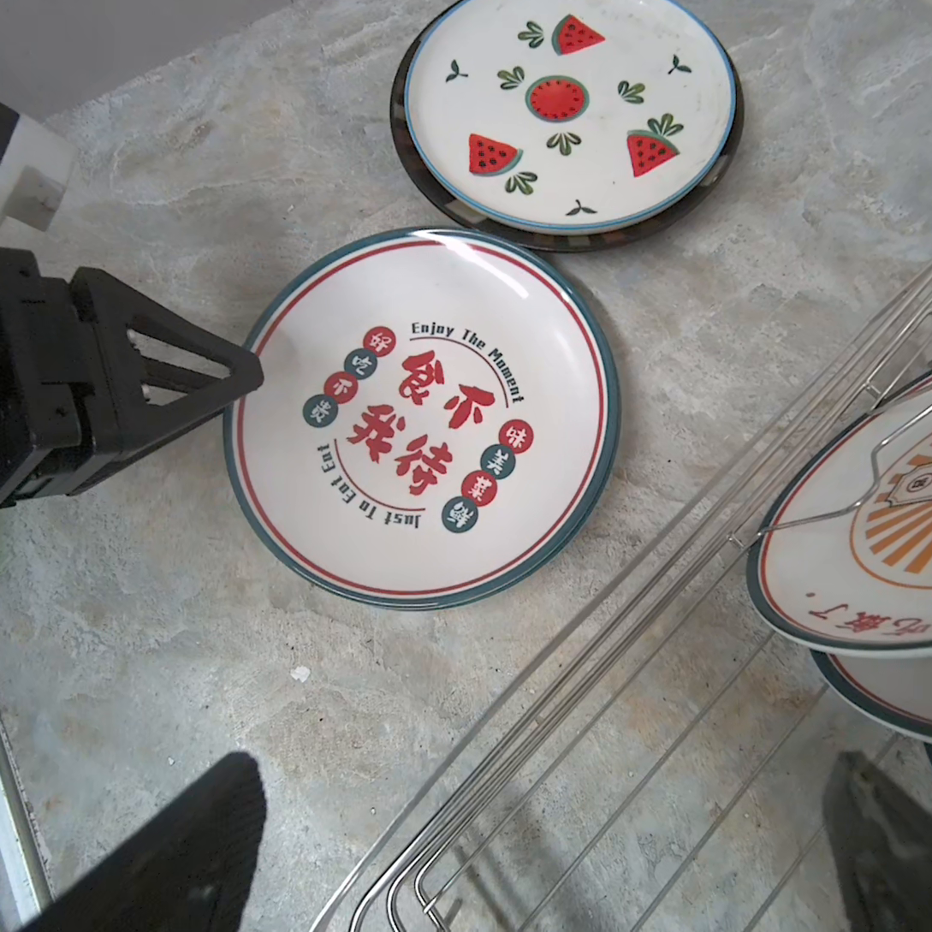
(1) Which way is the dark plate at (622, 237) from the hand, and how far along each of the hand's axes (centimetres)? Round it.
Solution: 6 right; 4 up; 28 forward
